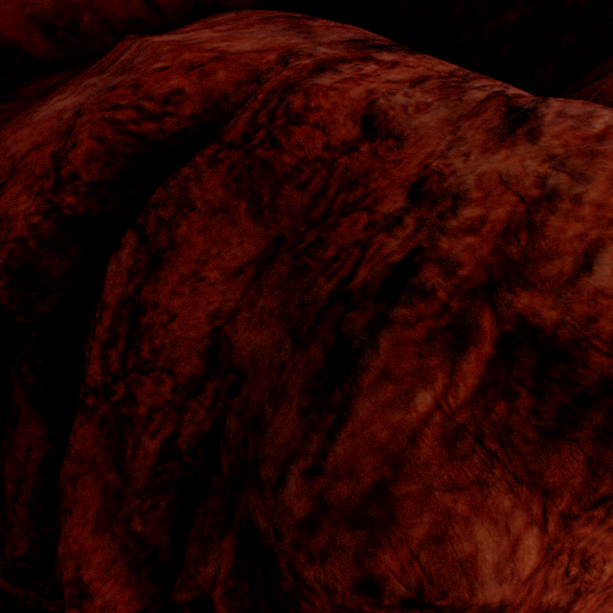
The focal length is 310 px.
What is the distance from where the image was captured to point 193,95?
2232 mm

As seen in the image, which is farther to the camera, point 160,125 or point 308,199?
point 160,125

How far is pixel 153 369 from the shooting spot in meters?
1.88

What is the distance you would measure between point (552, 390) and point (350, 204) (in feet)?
4.37

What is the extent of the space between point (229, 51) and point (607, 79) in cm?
502

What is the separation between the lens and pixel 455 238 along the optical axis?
1.48m

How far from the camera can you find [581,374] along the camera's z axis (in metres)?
1.21

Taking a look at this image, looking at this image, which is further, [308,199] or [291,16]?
[291,16]

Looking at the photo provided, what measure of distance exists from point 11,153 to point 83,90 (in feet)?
2.38

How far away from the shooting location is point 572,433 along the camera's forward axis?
1.14 metres

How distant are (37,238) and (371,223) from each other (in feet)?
7.12

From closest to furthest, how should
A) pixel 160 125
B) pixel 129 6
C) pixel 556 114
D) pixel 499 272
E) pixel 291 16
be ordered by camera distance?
pixel 499 272 → pixel 556 114 → pixel 160 125 → pixel 291 16 → pixel 129 6

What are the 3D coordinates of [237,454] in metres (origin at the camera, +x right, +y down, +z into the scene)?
(-0.36, 0.78, 1.61)

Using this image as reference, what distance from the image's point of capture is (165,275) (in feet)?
6.04

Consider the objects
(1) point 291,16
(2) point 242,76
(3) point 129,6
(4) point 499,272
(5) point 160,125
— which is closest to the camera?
(4) point 499,272

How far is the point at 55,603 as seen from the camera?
358cm

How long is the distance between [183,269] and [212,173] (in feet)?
2.04

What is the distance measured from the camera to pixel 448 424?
3.76 feet

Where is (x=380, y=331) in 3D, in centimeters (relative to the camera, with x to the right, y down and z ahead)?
(33, 11, 136)

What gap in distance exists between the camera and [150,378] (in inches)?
74.3

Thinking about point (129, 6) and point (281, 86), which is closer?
point (281, 86)

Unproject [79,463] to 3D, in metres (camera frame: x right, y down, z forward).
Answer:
(-1.46, 1.01, 1.98)

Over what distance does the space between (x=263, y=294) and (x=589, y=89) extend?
579 cm
